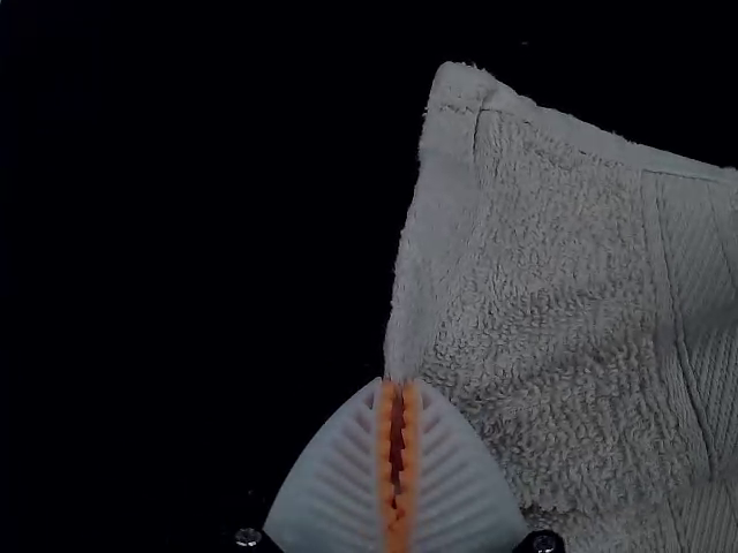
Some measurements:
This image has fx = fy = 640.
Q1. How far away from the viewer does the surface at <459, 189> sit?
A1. 164 millimetres

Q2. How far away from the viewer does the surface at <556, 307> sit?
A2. 158 millimetres

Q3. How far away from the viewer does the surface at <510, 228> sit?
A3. 162 millimetres

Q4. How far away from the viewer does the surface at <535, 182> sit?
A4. 164 millimetres

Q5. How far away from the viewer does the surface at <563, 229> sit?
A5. 161 millimetres

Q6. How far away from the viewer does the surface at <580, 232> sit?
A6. 161 millimetres

